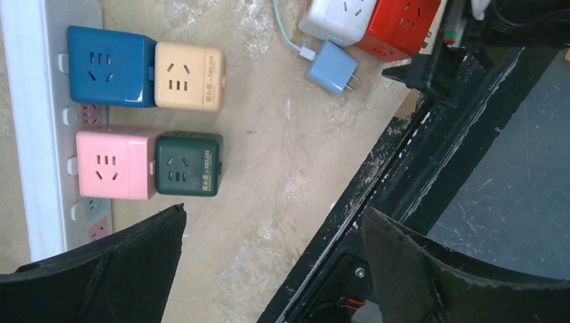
**Question:** Set the gripper width for the plug seen at column 191, row 65: how wide is it?
**Answer:** about 5.8 centimetres

**Question:** From the camera's point of view, is the blue charger seen at column 111, row 55 or the red cube socket farther away?
**Answer:** the red cube socket

